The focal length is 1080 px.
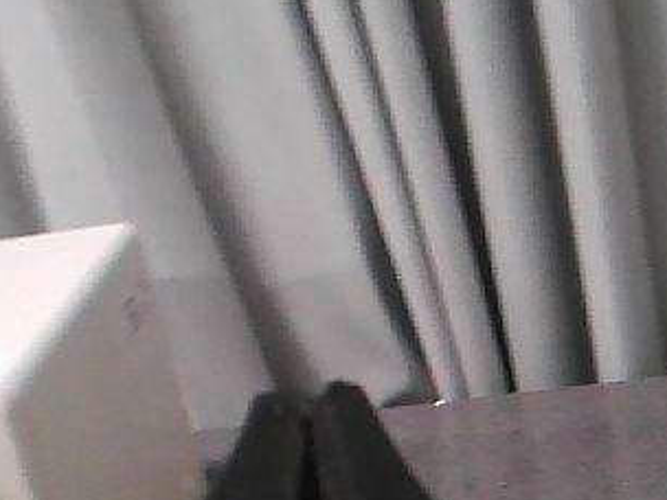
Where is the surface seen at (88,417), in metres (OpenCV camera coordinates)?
(-0.108, 0.074, 0.482)

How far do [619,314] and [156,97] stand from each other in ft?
1.16

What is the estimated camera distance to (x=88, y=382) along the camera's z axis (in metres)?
0.49

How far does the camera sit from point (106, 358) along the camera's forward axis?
51.5 centimetres

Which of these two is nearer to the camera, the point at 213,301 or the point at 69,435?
the point at 69,435

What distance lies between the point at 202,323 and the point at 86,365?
0.28 meters

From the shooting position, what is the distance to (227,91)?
756 mm

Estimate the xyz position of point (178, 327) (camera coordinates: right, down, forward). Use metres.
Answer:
(-0.110, 0.055, 0.770)

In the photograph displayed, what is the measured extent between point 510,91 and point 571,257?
0.13 meters

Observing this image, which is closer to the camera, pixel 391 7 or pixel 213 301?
pixel 391 7

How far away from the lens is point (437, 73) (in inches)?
29.13

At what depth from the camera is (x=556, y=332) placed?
769 mm

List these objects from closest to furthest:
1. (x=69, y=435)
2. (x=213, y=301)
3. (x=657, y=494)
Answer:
(x=69, y=435) → (x=657, y=494) → (x=213, y=301)

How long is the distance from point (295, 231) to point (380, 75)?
0.434 feet

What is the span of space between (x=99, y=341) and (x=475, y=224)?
33.7cm

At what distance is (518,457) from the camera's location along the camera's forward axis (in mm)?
681

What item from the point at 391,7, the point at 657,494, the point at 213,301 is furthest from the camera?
the point at 213,301

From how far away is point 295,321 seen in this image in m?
0.81

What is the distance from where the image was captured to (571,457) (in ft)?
2.20

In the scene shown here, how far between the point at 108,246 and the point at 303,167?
22.9 centimetres

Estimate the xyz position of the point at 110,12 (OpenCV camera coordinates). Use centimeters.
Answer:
(-15.0, -16.0, 71.6)

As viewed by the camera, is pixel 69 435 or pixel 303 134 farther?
pixel 303 134

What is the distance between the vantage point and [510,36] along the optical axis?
28.01 inches
